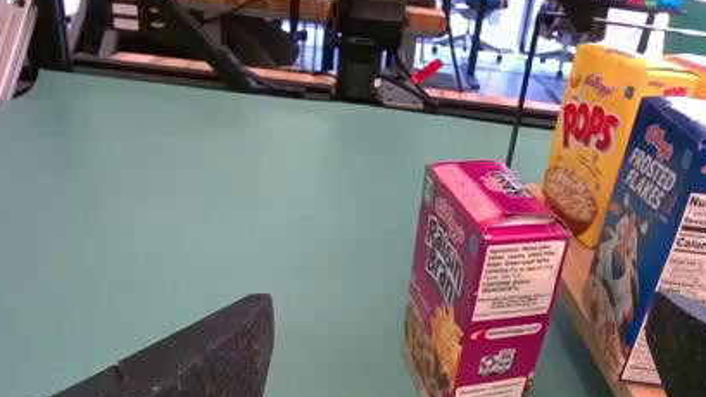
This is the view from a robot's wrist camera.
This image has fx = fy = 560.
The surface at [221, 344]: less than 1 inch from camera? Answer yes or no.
no

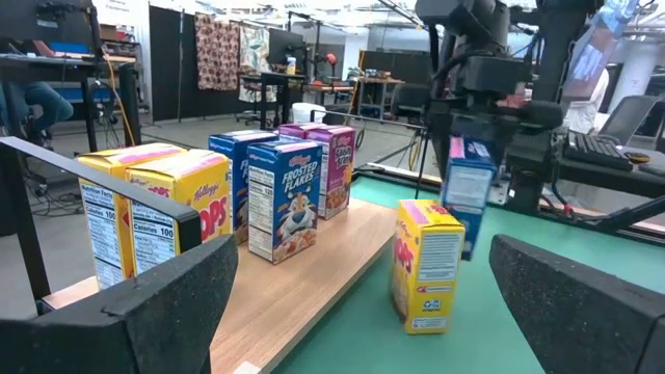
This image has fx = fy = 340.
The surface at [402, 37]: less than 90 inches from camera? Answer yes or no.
no

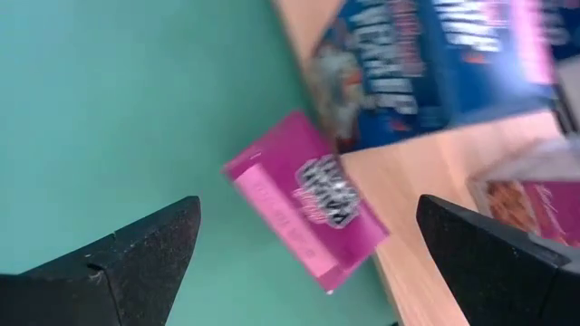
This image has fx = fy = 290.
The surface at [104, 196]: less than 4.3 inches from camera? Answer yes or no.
no

